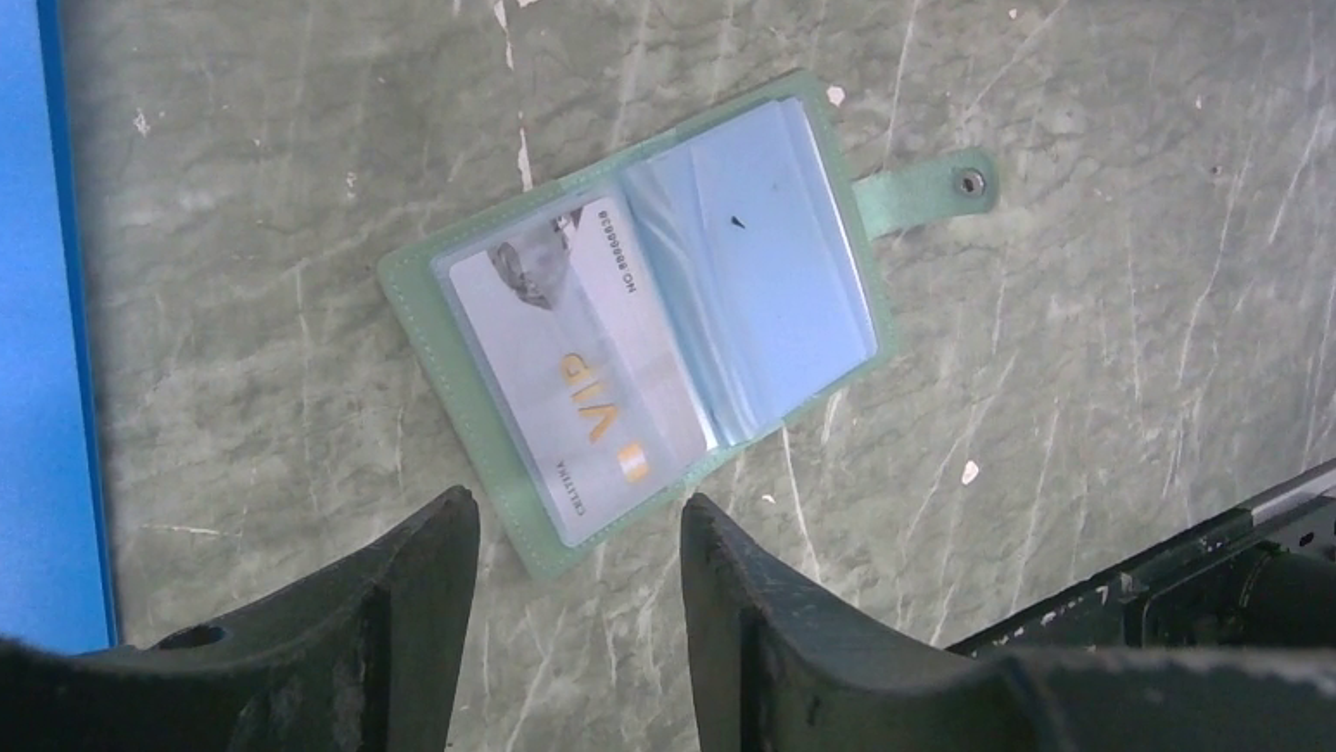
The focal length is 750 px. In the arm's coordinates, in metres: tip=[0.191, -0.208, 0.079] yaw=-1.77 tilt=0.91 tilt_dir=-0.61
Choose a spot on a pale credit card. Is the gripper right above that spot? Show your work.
Pale credit card: pixel (557, 287)
Spot straight below the gripper: (472, 456)
Error right in the image ≈ 0.024 m
Error up in the image ≈ 0.049 m
Image right, in the arm's axes = (cos(yaw), sin(yaw)) = (cos(-1.77), sin(-1.77)) = (-0.198, -0.980)
Image up, in the arm's axes = (-sin(yaw), cos(yaw)) = (0.980, -0.198)
Move = error right × image right + error up × image up = 0.024 × (-0.198, -0.980) + 0.049 × (0.980, -0.198) = (0.043, -0.033) m
Target = tip + move = (0.191, -0.208) + (0.043, -0.033) = (0.234, -0.241) m
Length of the move = √(0.043² + (-0.033)²) = 0.054 m
Lined up (within 0.02 m)? 0.054 ≥ 0.02, so no
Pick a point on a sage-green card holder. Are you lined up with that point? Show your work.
Sage-green card holder: pixel (643, 310)
Spot straight below the gripper: (472, 456)
Error right in the image ≈ 0.052 m
Error up in the image ≈ 0.043 m
Image right, in the arm's axes = (cos(yaw), sin(yaw)) = (cos(-1.77), sin(-1.77)) = (-0.198, -0.980)
Image up, in the arm's axes = (-sin(yaw), cos(yaw)) = (0.980, -0.198)
Move = error right × image right + error up × image up = 0.052 × (-0.198, -0.980) + 0.043 × (0.980, -0.198) = (0.032, -0.059) m
Target = tip + move = (0.191, -0.208) + (0.032, -0.059) = (0.223, -0.267) m
Length of the move = √(0.032² + (-0.059)²) = 0.067 m
Lined up (within 0.02 m)? 0.067 ≥ 0.02, so no
